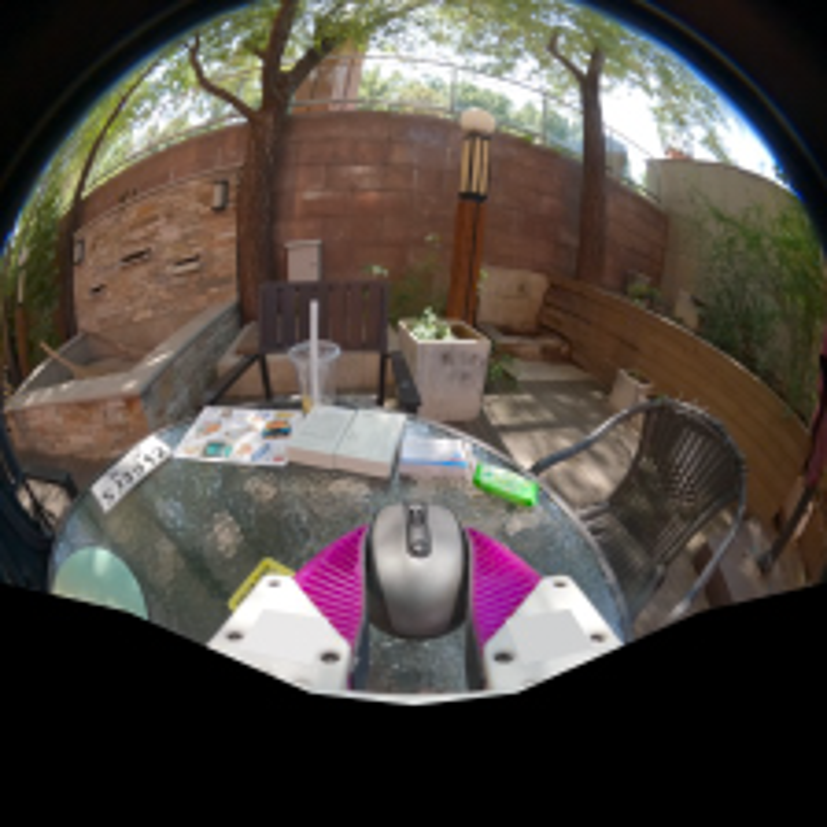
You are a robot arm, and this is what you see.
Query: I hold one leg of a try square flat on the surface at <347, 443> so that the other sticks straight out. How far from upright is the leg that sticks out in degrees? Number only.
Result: 2
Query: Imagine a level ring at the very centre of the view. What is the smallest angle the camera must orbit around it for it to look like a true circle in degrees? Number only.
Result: 58
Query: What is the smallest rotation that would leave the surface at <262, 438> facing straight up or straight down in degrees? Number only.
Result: 0
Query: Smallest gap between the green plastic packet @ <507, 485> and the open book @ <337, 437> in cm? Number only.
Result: 10.8
